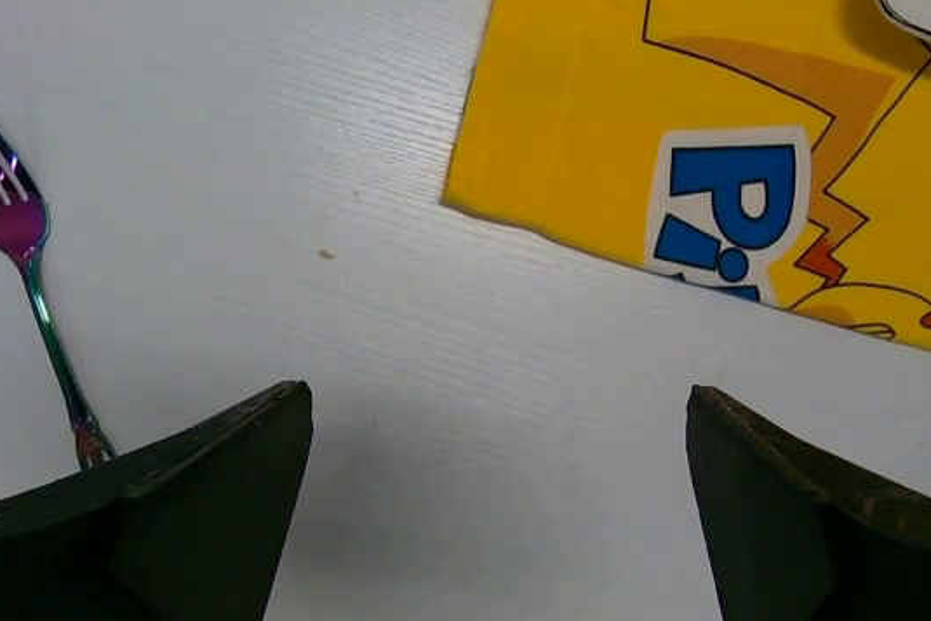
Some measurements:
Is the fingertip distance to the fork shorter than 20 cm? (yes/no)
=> no
